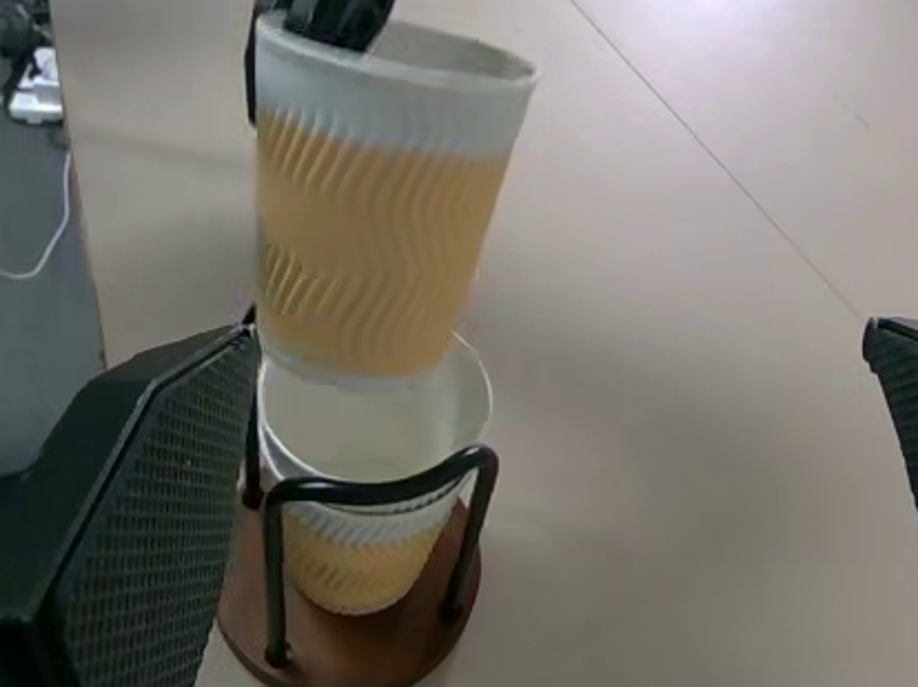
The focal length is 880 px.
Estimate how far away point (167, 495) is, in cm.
7.6
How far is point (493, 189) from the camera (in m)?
0.222
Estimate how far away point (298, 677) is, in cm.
30.2
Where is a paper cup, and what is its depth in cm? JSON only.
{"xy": [386, 142], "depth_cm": 19.8}
